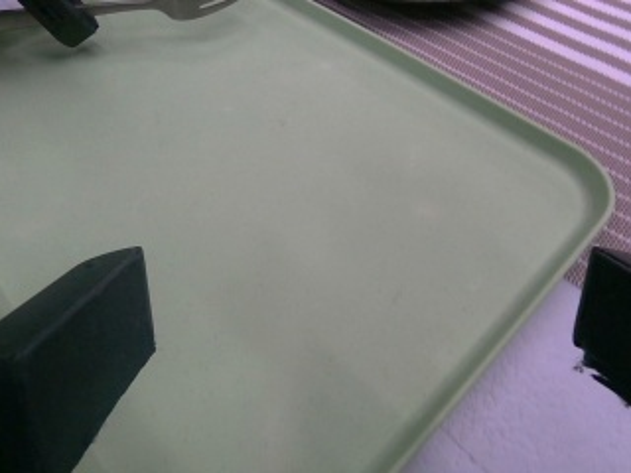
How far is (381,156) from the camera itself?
238 mm

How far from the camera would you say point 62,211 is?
228 mm

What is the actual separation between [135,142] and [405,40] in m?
0.19

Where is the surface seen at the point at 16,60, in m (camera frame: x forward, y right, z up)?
(0.301, -0.209, 0.124)

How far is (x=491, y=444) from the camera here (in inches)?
6.36

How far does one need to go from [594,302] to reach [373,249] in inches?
4.87

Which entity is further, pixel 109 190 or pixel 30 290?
pixel 109 190

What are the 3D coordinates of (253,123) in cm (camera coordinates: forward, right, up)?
(25.7, -3.7, 6.8)

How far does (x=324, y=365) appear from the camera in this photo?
178 millimetres

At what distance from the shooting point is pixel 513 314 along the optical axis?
182mm

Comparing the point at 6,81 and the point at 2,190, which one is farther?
the point at 6,81

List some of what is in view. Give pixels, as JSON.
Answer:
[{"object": "fork", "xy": [172, 6]}]

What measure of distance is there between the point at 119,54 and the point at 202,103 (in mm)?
87

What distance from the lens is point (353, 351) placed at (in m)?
0.18

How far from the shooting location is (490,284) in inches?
7.61

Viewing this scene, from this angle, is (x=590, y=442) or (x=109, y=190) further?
(x=109, y=190)

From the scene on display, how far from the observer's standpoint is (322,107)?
0.858ft

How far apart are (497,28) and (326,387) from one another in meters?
0.28
